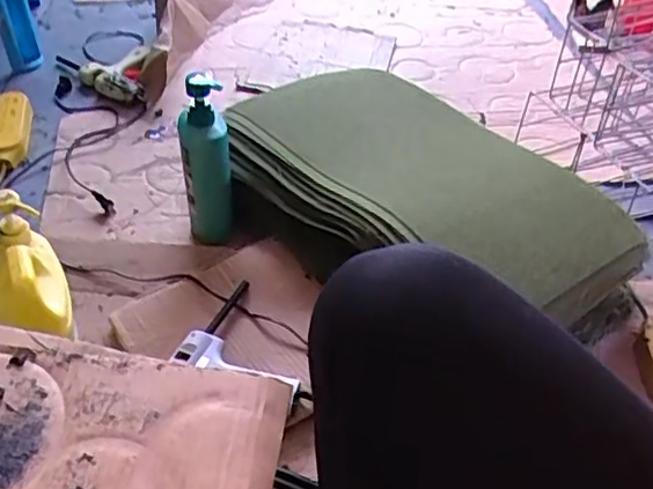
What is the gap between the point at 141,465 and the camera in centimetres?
42.3

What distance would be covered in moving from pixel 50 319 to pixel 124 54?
86.3 centimetres

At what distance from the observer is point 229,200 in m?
1.031

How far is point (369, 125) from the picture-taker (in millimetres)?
1038

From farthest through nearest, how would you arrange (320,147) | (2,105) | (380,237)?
(2,105), (320,147), (380,237)

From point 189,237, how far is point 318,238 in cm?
24.1

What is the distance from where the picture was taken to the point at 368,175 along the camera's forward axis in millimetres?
931

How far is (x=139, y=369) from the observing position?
47.3 cm

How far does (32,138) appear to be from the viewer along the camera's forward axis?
3.995 feet

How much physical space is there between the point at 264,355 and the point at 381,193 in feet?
0.838

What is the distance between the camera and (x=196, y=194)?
1008 mm

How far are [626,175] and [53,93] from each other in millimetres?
1036

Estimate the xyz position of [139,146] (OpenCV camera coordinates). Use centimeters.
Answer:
(-32.7, -17.2, 124.3)

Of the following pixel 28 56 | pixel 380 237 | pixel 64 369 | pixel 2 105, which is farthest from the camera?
pixel 28 56

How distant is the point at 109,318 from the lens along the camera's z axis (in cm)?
91.7

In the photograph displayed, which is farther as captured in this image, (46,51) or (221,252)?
(46,51)

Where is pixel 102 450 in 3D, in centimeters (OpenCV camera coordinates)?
(-13.5, 12.5, 42.9)

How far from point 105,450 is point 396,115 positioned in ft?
2.480

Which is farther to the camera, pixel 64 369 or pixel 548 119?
pixel 548 119

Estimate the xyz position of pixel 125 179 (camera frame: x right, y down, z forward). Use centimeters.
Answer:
(-32.9, -10.6, 116.1)

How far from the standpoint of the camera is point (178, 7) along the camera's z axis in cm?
138.0

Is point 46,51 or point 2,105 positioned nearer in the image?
point 2,105

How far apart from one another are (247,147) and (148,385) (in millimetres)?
613
